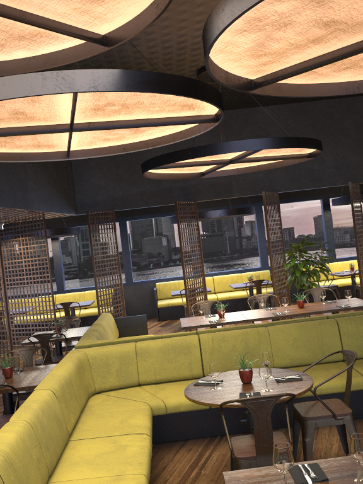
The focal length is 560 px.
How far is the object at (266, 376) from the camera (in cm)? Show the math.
Opposite edges: (264, 361), (266, 391)
Real size ≈ 22.8 cm
Size in the image = √((266 - 264)² + (391 - 361)²) = 30 px
Distance from the camera = focal length · real size / size in the image = 560 · 22.8 / 30 = 425.6 cm
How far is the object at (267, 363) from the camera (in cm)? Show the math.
Opposite edges: (267, 351), (265, 379)
Real size ≈ 22.9 cm
Size in the image = √((267 - 265)² + (379 - 351)²) = 28 px
Distance from the camera = focal length · real size / size in the image = 560 · 22.9 / 28 = 458.0 cm
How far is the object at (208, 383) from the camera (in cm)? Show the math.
Opposite edges: (194, 383), (222, 383)
Real size ≈ 22.6 cm
Size in the image = 222 - 194 = 28 px
Distance from the camera = focal length · real size / size in the image = 560 · 22.6 / 28 = 452.0 cm
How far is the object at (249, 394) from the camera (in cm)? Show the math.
Opposite edges: (239, 395), (260, 393)
Real size ≈ 15.8 cm
Size in the image = √((260 - 239)² + (395 - 393)²) = 21 px
Distance from the camera = focal length · real size / size in the image = 560 · 15.8 / 21 = 421.3 cm
